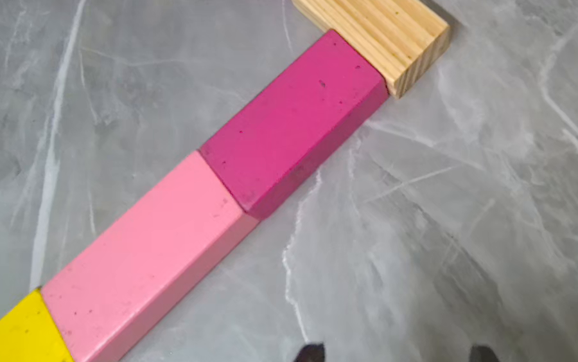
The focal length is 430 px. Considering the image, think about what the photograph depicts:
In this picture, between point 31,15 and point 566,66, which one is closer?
point 566,66

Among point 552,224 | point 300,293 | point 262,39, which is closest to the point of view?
point 552,224

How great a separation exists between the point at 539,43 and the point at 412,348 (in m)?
0.108

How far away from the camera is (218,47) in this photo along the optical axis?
0.602 feet

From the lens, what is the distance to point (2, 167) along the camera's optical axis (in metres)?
0.199

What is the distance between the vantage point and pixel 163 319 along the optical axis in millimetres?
162

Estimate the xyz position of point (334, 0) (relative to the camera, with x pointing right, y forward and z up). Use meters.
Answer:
(0.017, 0.155, 0.062)

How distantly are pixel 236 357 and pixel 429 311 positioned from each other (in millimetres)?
62

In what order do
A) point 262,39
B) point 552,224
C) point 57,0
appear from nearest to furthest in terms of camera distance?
point 552,224 → point 262,39 → point 57,0

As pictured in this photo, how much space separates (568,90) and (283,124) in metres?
0.100

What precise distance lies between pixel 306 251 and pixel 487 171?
66 millimetres

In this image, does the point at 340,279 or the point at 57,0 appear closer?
the point at 340,279

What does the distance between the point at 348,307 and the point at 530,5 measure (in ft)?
0.400

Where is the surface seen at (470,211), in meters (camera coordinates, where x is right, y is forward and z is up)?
(0.060, 0.135, -0.010)

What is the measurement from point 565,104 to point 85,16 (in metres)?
0.202

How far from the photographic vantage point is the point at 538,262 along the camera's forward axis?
0.124 m

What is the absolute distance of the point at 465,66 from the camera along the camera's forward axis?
14.7cm

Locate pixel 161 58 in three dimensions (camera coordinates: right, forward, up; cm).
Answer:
(-4.9, 19.1, 4.8)

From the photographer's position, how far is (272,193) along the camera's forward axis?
5.80 inches

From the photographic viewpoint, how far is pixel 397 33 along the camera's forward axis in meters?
0.144

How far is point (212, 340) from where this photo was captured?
15.5 cm

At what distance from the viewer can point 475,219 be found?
134 mm
